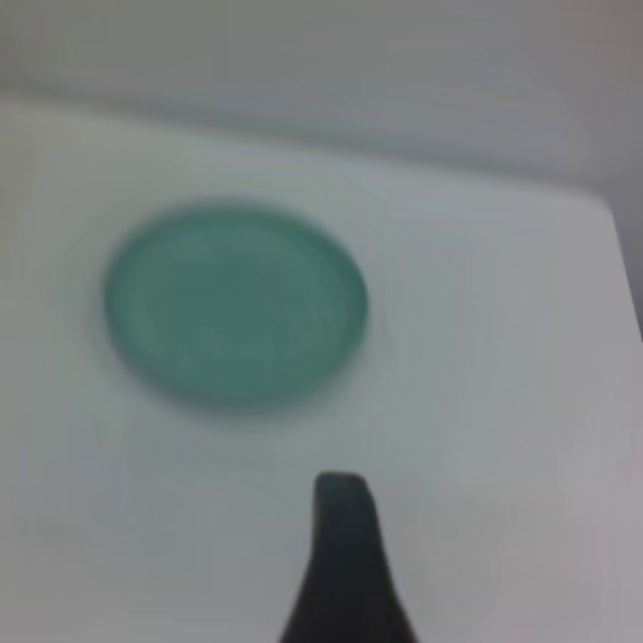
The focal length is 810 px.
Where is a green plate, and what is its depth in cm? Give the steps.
Location: (236, 304)
Edge pixels: (105, 303), (367, 303)
Span in pixels = 367 − 105 = 262 px
True span ≈ 20.4 cm
Distance from the camera = focal length × true span ÷ span in pixels = 810 × 20.4 ÷ 262 = 63.1 cm
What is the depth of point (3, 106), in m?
0.817
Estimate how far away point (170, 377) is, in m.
0.585
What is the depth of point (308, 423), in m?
0.577
